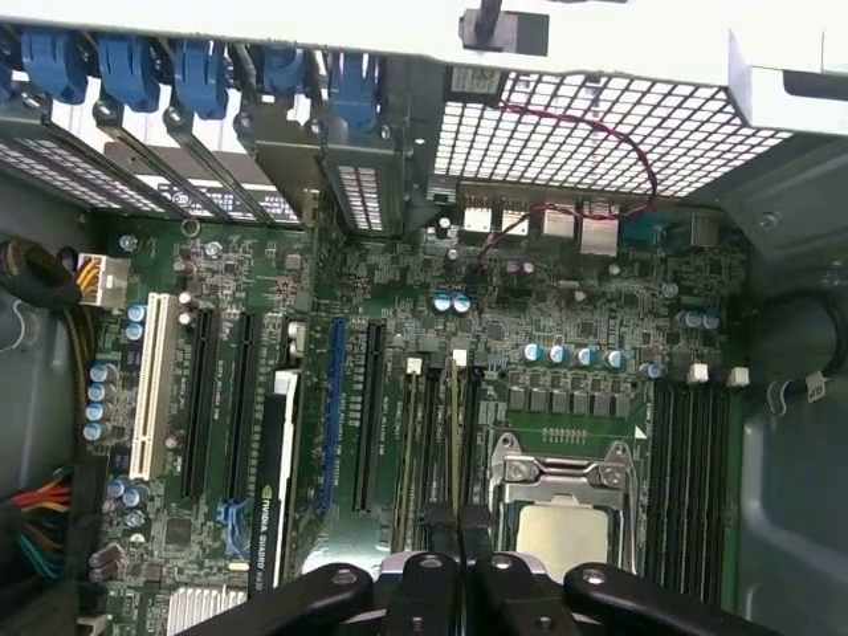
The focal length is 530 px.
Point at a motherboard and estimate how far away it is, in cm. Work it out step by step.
Pixel: (351, 384)
Edge pixels: (92, 428), (740, 404)
Apparent size = sqrt((740 - 92)**2 + (428 - 404)**2) = 648 px
True size ~ 31.6 cm
Distance from the camera = focal length * true size / apparent size = 530 * 31.6 / 648 = 25.8 cm
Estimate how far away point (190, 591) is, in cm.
24.2
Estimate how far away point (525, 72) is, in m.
0.12
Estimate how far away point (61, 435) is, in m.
0.24
